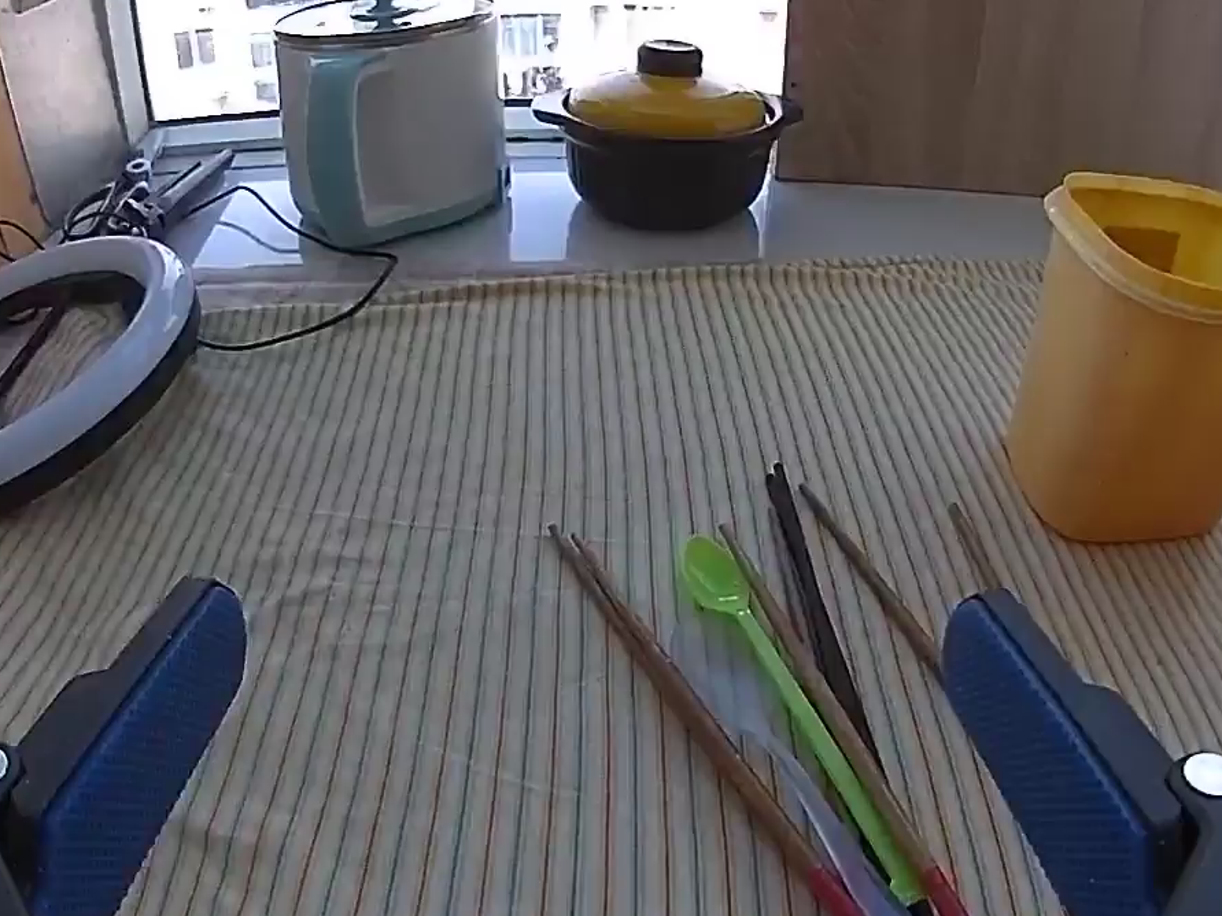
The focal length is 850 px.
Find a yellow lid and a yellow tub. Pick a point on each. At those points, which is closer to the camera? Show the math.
Yellow lid: pixel (669, 100), depth ≈ 57.0 cm
Yellow tub: pixel (1188, 310), depth ≈ 25.3 cm
Compare the depths: 25.3 < 57.0
Closer to the camera: yellow tub
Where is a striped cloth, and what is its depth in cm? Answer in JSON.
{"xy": [449, 874], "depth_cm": 22.6}
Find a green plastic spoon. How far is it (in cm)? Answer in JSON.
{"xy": [716, 583], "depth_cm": 32.2}
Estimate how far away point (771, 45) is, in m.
0.74
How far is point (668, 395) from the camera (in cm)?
43.3
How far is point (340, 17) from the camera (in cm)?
56.9
